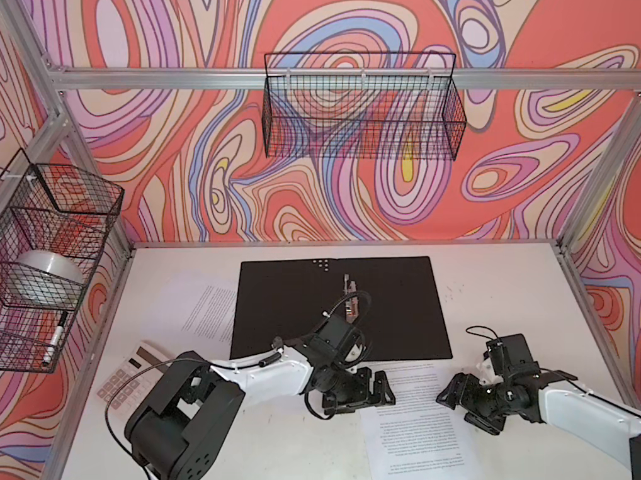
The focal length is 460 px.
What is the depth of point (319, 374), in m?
0.704
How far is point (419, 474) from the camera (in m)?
0.859
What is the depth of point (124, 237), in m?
1.227
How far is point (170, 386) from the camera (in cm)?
52.3
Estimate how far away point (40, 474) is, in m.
0.896
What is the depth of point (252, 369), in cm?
57.7
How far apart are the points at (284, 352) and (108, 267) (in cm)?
74.6
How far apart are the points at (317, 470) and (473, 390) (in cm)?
32.7
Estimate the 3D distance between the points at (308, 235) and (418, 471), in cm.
67.0
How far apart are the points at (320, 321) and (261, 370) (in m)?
0.501
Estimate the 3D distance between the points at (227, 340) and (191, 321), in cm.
10.7
